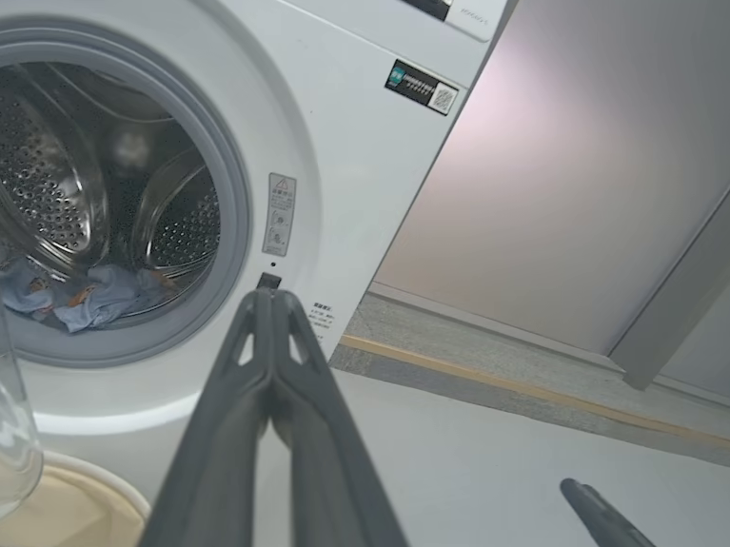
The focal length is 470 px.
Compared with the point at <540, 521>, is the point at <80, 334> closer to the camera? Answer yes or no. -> yes
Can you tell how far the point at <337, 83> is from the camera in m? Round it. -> Maybe 0.39 m.
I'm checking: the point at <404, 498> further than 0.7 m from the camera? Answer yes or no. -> yes
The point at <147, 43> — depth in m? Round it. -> Somewhere near 0.35 m.
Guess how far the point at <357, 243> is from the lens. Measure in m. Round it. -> Its depth is about 0.47 m.
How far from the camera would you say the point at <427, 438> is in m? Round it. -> That's 1.18 m.
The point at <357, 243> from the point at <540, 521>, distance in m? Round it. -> Around 0.92 m, point to point.
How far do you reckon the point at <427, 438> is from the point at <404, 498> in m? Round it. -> 0.23 m or so.
